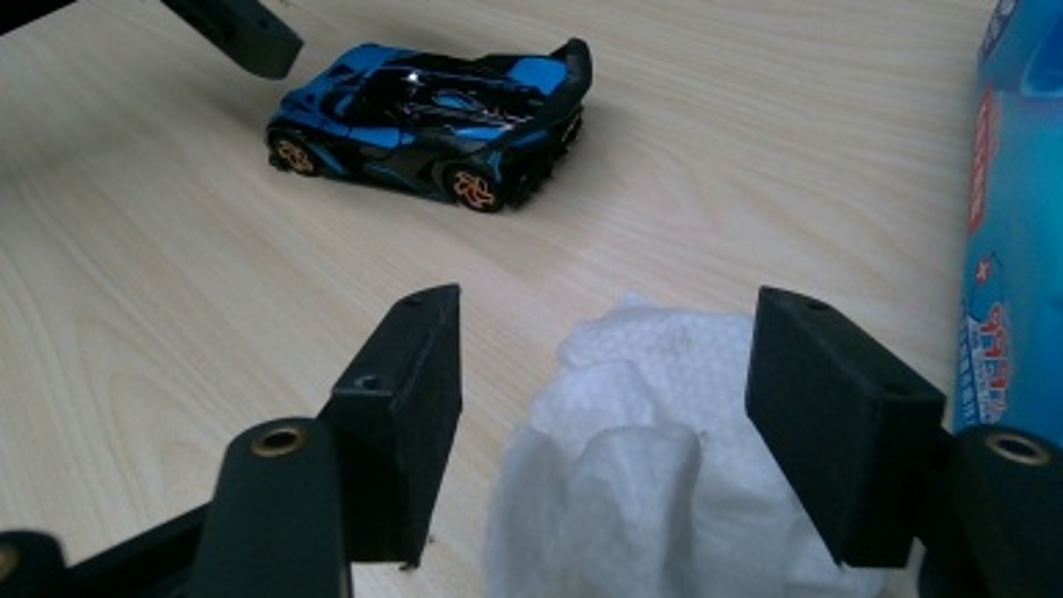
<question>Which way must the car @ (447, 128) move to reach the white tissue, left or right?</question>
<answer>Right</answer>
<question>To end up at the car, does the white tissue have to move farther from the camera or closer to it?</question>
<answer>Farther</answer>
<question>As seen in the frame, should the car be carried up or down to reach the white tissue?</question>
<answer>Down</answer>
